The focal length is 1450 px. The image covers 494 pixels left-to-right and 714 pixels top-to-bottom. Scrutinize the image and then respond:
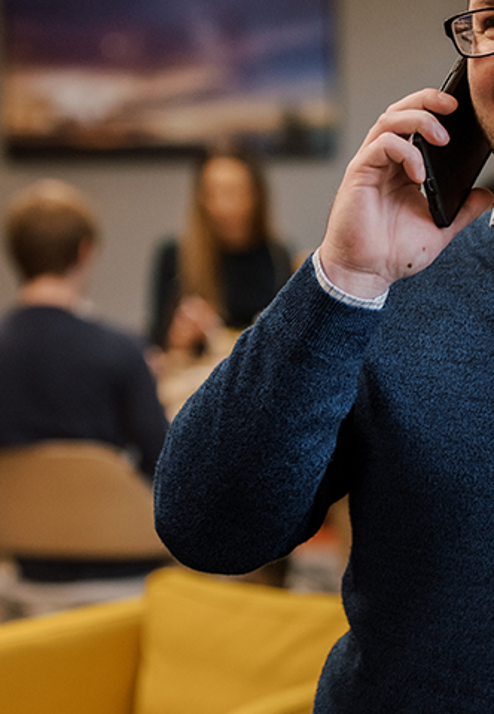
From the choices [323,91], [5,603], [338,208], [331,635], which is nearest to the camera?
[338,208]

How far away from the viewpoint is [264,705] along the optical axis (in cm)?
180

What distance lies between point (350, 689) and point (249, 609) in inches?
42.6

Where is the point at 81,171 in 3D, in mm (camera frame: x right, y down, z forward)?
(-744, -828, 6727)

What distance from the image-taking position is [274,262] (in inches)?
139

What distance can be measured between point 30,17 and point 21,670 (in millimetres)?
4959

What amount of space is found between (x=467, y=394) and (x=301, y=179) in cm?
558

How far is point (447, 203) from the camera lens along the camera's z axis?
1074 mm

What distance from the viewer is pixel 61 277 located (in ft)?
10.7

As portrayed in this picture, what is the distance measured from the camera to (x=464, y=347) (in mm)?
1074

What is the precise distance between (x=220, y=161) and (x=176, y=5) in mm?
2677

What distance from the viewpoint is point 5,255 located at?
6646mm

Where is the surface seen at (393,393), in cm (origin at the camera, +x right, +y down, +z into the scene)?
(11, 3, 108)

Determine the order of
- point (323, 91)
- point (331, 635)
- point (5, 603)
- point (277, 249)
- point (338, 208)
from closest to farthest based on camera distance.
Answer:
point (338, 208)
point (331, 635)
point (5, 603)
point (277, 249)
point (323, 91)

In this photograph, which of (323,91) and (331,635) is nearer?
(331,635)

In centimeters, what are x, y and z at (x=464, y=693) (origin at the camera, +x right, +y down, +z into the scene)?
(16, 24, 103)

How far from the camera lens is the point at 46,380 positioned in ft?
10.5

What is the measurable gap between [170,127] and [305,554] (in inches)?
112

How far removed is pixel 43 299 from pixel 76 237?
0.52 feet

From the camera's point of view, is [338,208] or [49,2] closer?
[338,208]

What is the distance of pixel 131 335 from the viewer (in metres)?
3.38

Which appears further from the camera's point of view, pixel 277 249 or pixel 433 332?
pixel 277 249

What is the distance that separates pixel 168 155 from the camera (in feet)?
21.8
